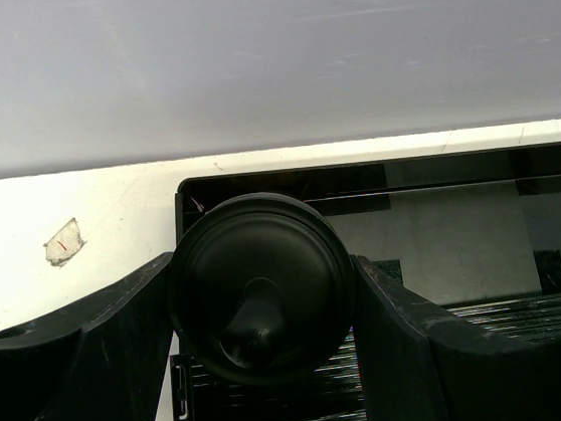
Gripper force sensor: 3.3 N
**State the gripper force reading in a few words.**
3.3 N

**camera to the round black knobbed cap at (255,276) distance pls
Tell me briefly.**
The round black knobbed cap at (255,276) sits about 11.6 centimeters away.

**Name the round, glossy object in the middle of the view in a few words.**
A round lid or cap-like object

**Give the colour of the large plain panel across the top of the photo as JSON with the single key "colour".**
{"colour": "grey"}

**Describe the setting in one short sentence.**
A black tray-like fixture with slats is set against a pale surface, below a plain grey panel.

